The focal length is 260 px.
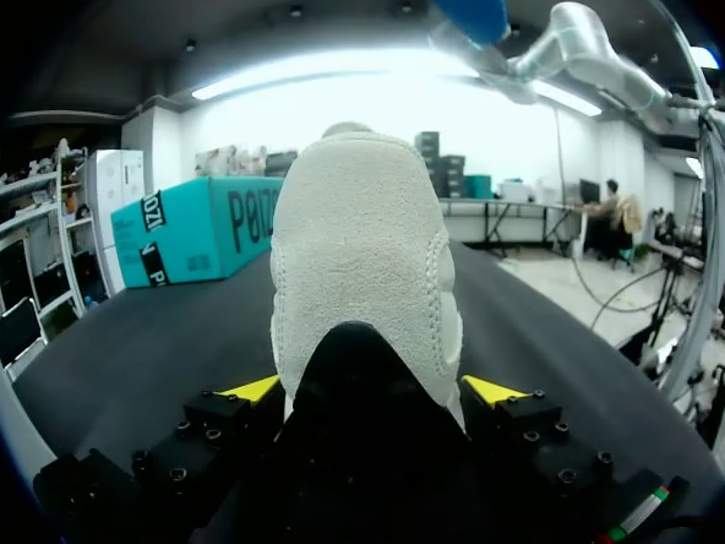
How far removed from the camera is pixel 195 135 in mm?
2731

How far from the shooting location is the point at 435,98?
8.511 feet

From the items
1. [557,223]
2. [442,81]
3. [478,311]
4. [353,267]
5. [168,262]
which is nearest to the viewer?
[353,267]

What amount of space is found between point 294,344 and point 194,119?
417.8cm

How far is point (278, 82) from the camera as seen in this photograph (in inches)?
101.66

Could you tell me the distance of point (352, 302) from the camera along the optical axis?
8.0 cm

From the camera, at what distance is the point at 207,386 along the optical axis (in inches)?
5.45

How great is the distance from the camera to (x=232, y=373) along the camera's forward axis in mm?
155

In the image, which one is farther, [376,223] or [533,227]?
[533,227]

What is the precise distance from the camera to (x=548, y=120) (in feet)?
8.375

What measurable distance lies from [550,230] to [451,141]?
1.998 m

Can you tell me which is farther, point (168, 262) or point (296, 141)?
point (296, 141)

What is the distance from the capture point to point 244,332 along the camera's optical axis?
0.209 m

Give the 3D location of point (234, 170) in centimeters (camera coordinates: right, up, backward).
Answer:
(-167.3, 132.5, -290.1)

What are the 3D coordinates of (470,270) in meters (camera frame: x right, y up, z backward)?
(0.142, 0.003, -0.320)

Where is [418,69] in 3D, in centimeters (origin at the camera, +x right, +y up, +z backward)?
(65.3, 255.0, -245.0)

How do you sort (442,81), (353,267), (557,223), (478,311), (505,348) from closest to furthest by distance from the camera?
(353,267), (505,348), (478,311), (442,81), (557,223)

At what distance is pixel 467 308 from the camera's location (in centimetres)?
22.0

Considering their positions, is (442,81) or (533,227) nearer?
(442,81)

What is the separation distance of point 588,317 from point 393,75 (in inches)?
130.53

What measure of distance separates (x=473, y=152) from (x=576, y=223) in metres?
2.009

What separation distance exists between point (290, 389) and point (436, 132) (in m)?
2.905
